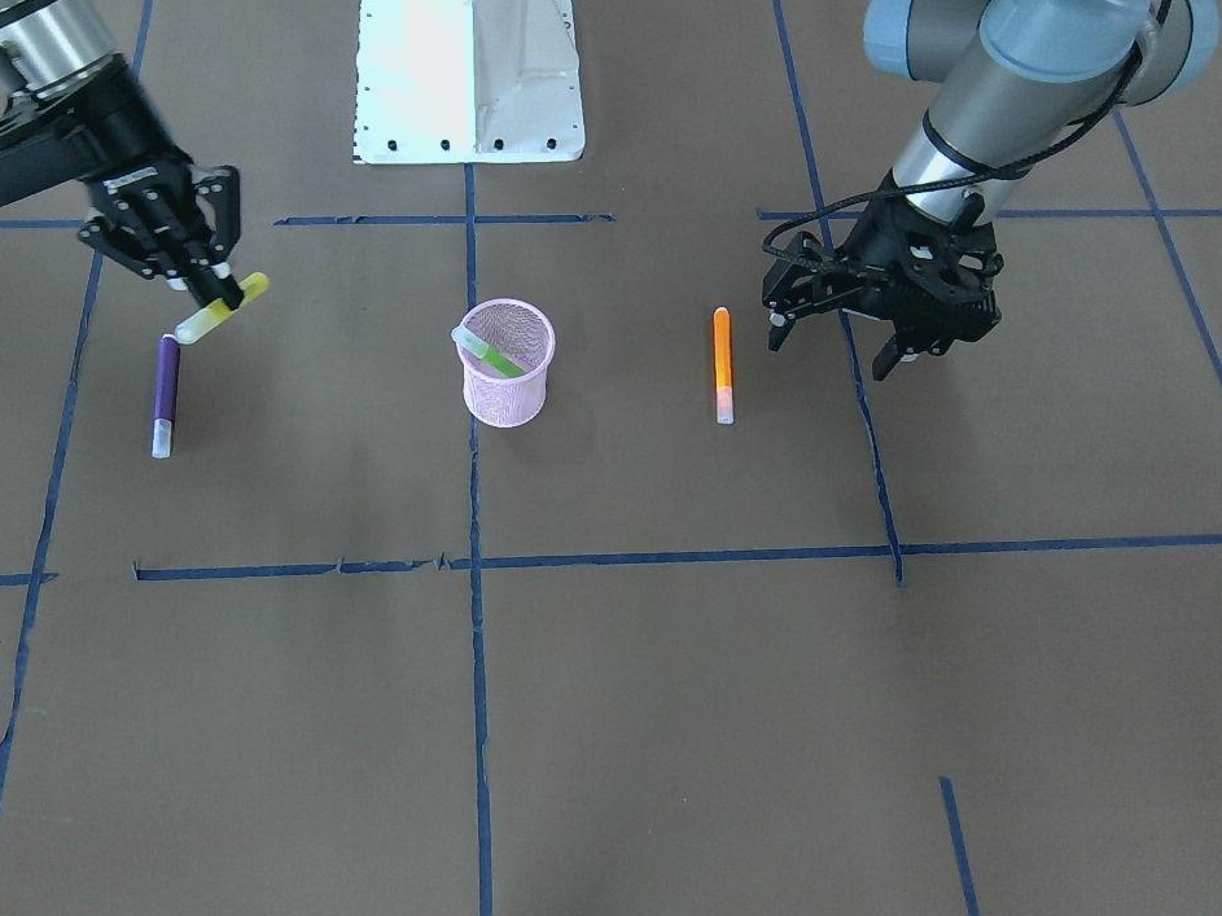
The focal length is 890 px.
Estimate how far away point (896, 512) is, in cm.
87.6
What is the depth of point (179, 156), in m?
0.617
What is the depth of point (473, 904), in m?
0.718
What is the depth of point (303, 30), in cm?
110.2
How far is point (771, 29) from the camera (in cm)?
113.4
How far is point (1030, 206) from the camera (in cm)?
103.9
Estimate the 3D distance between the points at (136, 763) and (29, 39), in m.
0.552
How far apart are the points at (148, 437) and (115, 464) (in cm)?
3.9
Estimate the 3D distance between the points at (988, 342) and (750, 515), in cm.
34.5
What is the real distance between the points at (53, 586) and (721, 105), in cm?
89.3
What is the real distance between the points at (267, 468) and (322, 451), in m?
0.054
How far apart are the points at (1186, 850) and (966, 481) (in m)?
0.357
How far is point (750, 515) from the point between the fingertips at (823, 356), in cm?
18.8
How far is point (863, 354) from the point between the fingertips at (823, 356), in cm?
23.6
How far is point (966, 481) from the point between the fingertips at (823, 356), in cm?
26.0
